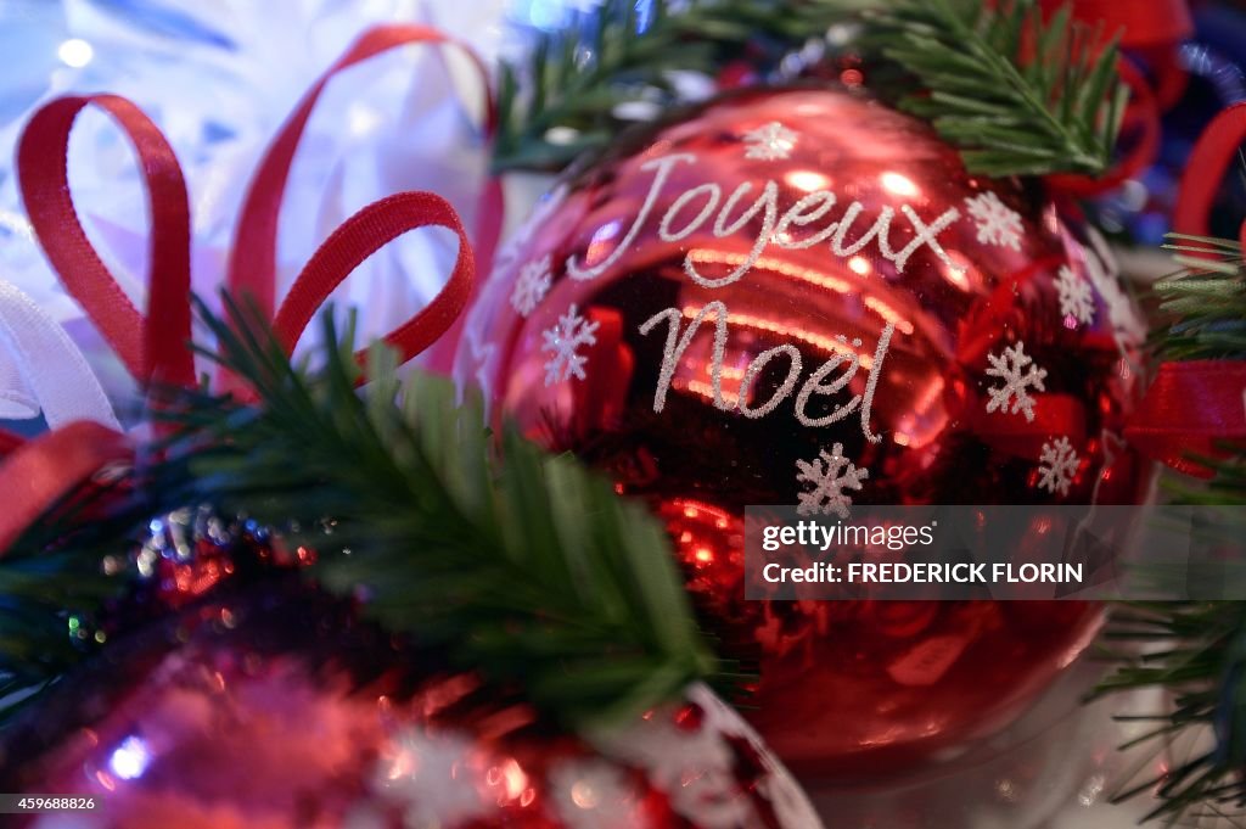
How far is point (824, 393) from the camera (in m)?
0.312
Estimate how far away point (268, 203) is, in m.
0.307
